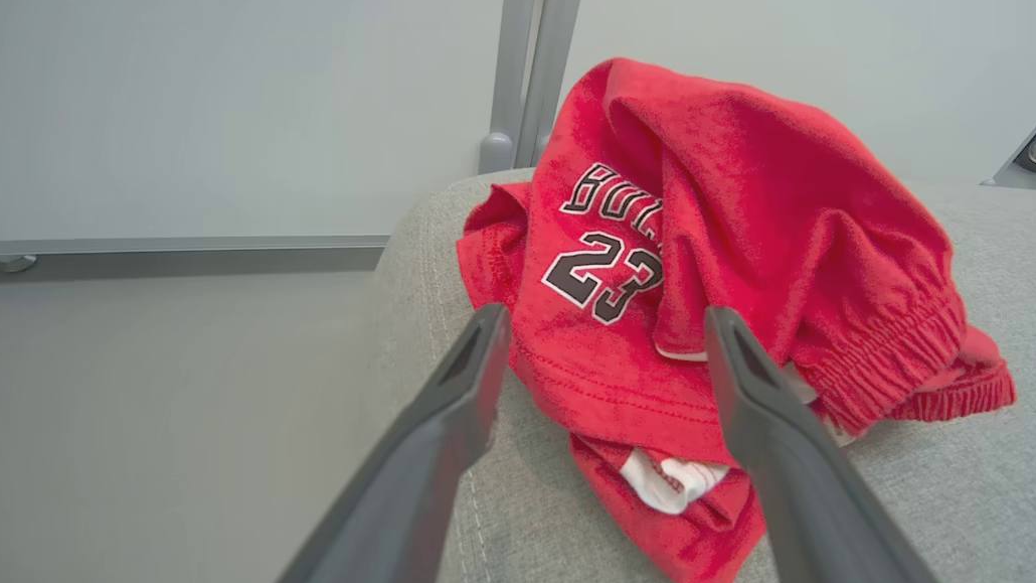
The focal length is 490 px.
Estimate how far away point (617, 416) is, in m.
0.15
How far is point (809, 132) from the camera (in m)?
0.14
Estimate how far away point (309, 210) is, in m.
0.60
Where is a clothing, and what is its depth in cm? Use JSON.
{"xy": [750, 219], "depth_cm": 15.4}
